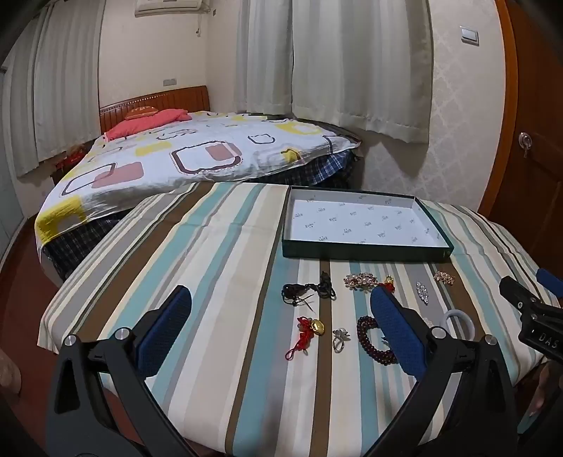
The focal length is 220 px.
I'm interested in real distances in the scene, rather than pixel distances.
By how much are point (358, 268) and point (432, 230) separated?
226mm

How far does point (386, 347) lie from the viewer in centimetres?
21.2

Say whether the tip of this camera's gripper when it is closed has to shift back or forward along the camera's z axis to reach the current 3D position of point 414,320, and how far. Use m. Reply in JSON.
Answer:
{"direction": "back", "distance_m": 0.060}

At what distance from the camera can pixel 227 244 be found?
37.6 centimetres

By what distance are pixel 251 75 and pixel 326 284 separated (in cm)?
161.5

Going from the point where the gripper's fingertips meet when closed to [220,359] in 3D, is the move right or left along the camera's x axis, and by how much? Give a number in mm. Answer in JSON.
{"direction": "left", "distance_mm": 68}

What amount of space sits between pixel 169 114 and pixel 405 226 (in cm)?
222.1

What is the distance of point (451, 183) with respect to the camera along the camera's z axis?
0.75 metres

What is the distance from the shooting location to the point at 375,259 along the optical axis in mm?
341

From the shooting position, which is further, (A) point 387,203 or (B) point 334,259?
(A) point 387,203

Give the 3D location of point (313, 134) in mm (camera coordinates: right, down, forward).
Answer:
(161, -461, 1009)

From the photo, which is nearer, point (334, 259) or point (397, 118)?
point (334, 259)

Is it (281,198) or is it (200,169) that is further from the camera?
(200,169)

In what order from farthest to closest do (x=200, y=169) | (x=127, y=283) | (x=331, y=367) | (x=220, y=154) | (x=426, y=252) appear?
(x=220, y=154) > (x=200, y=169) > (x=426, y=252) > (x=127, y=283) > (x=331, y=367)

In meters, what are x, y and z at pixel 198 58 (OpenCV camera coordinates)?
(-1.046, -2.142, 1.985)

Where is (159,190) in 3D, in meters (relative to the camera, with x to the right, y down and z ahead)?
(-0.368, -0.110, 0.574)

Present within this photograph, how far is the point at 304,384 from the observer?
0.18 m

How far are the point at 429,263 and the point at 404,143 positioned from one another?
78.4 cm

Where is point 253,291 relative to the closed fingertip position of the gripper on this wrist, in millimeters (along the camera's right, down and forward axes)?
(-39, 56, 162)

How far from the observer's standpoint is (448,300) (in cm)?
25.9

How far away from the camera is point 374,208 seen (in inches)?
19.21

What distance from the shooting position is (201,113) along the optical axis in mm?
2137

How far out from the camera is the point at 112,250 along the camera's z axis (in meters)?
0.34

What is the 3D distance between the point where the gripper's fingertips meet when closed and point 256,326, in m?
0.15

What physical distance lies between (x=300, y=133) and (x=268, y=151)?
0.27 metres

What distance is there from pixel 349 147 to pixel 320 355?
3.326 feet

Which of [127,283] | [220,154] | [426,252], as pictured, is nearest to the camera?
[127,283]
